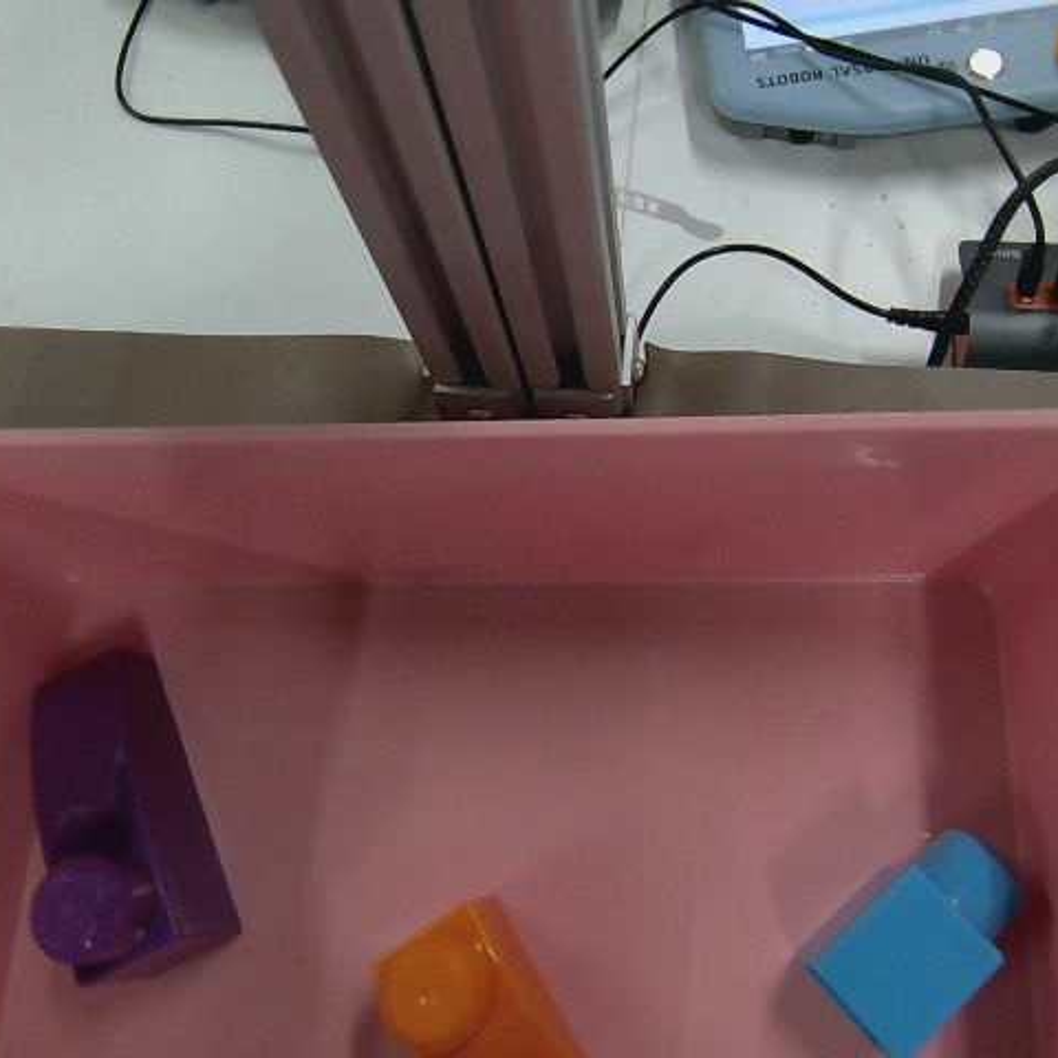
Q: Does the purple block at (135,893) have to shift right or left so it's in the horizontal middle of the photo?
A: right
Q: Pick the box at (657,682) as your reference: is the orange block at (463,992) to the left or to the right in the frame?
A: left
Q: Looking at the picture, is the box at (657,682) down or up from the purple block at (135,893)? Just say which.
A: up
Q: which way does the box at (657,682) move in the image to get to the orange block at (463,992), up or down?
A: down
